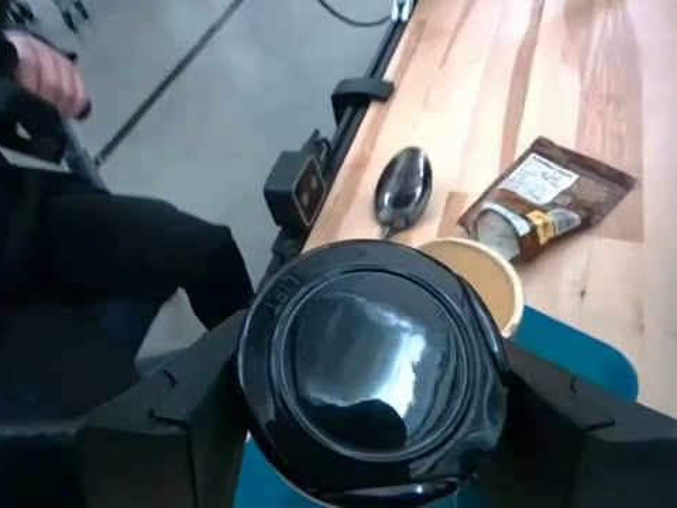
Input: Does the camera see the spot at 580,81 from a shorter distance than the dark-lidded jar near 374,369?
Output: nope
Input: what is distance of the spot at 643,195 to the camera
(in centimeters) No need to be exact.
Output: 34 cm
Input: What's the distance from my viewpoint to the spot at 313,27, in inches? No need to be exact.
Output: 89 in
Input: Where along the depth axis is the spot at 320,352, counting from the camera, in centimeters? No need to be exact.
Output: 8 cm
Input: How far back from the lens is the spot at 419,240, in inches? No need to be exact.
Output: 14 in
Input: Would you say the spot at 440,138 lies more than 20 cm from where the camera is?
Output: yep
